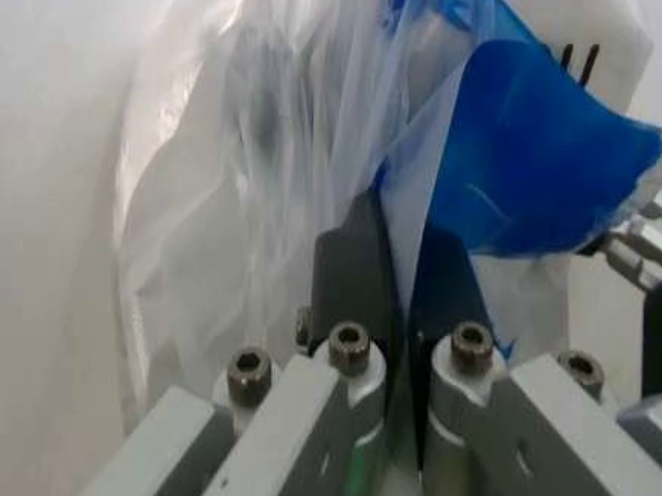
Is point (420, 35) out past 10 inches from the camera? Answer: No
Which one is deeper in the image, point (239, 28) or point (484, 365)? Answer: Point (239, 28)
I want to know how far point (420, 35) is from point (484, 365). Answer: 2.7 inches
